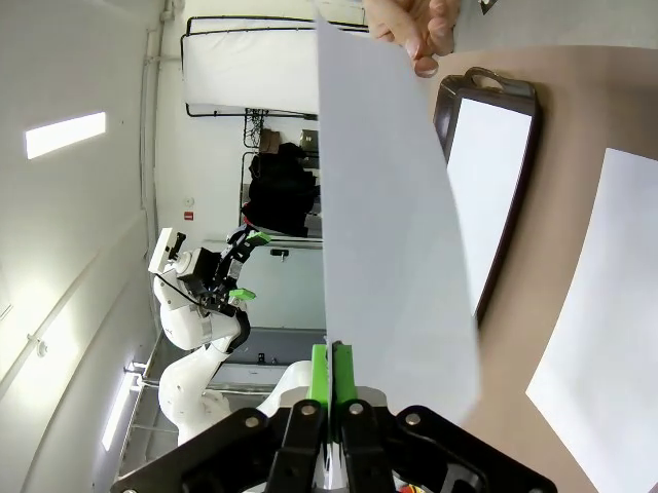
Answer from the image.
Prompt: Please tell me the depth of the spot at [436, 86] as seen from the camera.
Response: It's about 0.675 metres away.

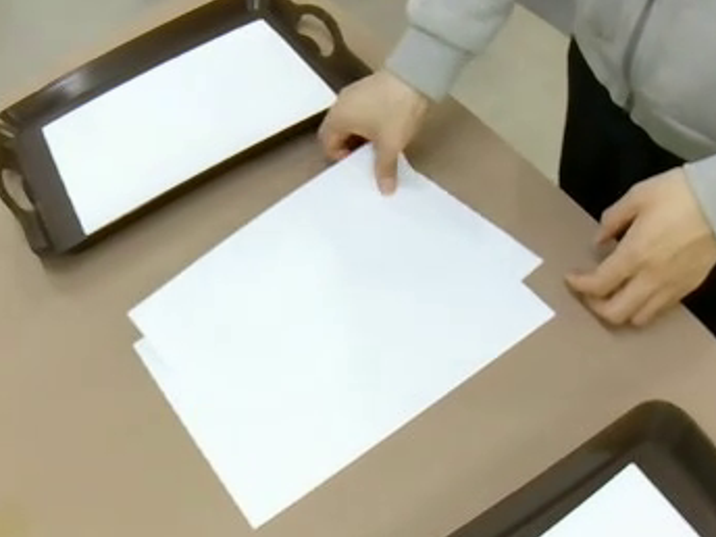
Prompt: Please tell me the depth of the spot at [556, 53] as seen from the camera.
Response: It's about 2.209 metres away.

